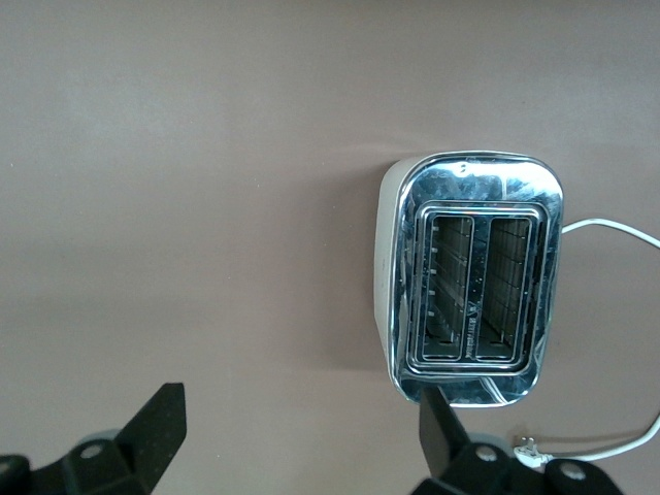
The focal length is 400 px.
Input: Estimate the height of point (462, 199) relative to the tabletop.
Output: 18.5 cm
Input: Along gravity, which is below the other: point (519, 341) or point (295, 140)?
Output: point (295, 140)
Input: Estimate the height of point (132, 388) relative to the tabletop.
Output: 0.0 cm
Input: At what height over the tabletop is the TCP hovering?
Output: 38.6 cm
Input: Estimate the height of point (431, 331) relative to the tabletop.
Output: 13.0 cm
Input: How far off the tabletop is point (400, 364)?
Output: 17.8 cm
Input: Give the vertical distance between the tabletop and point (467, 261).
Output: 18.1 cm
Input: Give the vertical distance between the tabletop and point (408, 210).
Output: 17.9 cm
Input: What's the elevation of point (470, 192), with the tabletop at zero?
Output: 18.4 cm
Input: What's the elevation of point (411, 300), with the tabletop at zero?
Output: 17.7 cm
